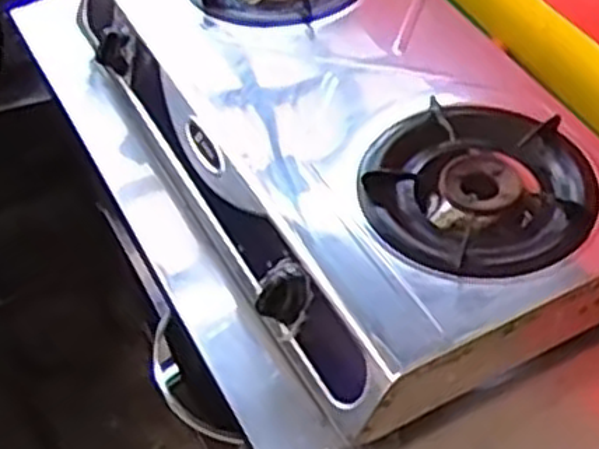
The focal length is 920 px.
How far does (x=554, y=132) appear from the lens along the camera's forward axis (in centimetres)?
91.5

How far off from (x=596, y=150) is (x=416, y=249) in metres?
0.214

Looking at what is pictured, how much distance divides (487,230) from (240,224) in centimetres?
24.4

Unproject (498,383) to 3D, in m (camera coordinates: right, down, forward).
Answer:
(0.187, 0.150, 0.846)

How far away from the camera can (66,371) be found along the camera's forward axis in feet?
5.939

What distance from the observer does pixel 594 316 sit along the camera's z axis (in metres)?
0.848

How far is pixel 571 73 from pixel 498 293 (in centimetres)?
39.5

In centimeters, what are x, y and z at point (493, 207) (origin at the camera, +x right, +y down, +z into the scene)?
(18.6, -1.6, 87.3)

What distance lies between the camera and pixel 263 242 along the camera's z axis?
2.897ft

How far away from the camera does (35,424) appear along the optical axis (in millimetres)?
1784

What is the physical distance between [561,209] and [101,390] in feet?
3.830

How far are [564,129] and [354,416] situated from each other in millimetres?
371

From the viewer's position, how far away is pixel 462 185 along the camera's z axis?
2.912ft

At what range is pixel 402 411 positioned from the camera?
2.564 ft

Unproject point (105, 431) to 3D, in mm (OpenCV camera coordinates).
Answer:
(-370, 397, 1770)

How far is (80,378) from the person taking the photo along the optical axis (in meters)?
1.802

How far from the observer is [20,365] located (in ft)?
5.925
